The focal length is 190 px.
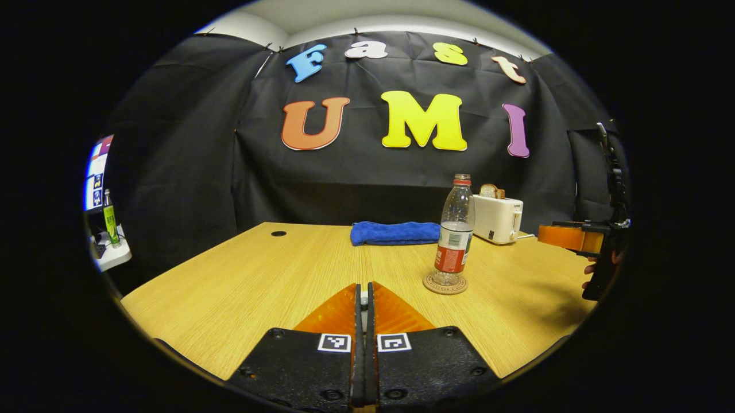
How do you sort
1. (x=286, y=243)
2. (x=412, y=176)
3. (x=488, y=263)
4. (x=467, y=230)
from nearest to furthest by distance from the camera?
1. (x=467, y=230)
2. (x=488, y=263)
3. (x=286, y=243)
4. (x=412, y=176)

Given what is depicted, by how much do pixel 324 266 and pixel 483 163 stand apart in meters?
0.697

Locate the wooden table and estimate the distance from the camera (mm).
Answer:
(258,275), 292 mm

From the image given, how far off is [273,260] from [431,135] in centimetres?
71.2

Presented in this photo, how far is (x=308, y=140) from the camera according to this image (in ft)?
2.290

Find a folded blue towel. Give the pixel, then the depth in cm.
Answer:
[395, 232], 54.9 cm

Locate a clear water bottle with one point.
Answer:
(454, 230)

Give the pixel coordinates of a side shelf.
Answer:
(108, 252)

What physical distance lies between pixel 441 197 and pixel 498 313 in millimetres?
547

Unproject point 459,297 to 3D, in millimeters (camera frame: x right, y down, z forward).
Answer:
(153, 162, 243)

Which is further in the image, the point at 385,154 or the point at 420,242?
the point at 385,154

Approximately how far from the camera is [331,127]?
2.265 feet

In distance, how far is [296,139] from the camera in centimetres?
70.1

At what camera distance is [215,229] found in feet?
2.031

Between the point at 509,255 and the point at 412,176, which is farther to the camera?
the point at 412,176

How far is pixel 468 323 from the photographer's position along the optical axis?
0.574 feet

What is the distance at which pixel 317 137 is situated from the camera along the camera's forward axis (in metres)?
0.695

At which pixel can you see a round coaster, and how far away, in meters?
(445, 285), 0.279 meters

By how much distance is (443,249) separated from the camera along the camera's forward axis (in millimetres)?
277

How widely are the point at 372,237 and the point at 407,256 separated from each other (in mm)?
127

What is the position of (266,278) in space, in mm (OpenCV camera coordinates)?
(-187, 144, 285)

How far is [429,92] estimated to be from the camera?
1.965ft
